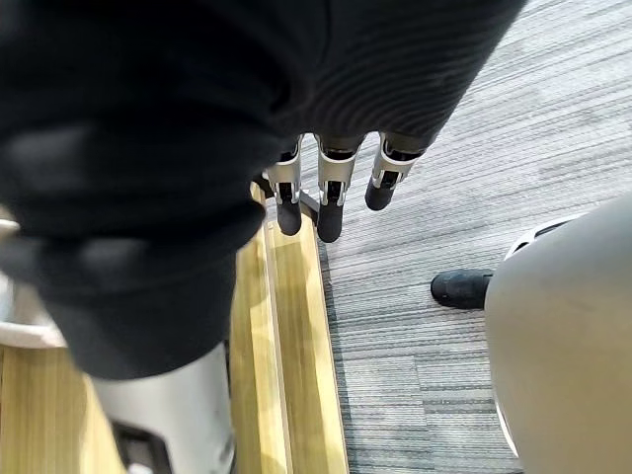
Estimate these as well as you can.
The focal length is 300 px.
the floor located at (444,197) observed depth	535 mm.
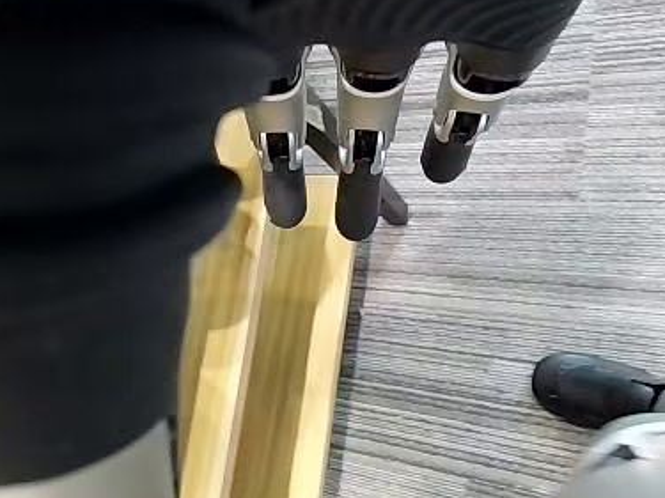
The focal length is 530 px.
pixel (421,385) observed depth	561 mm.
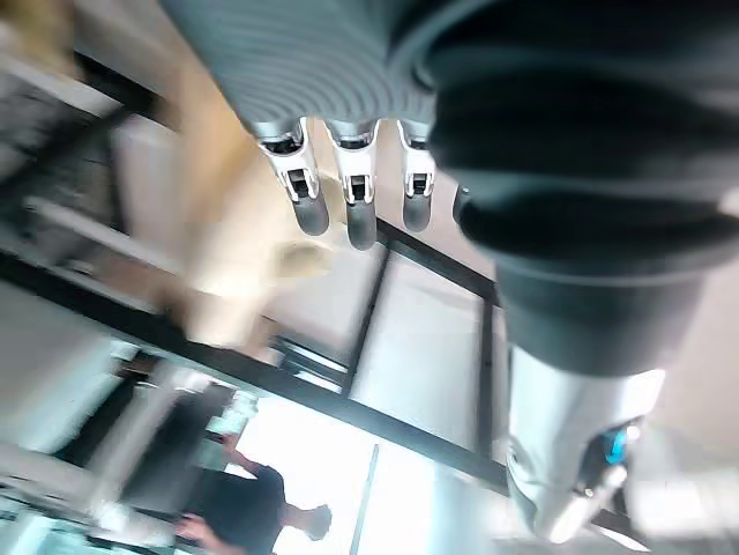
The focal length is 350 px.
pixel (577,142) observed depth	43 mm.
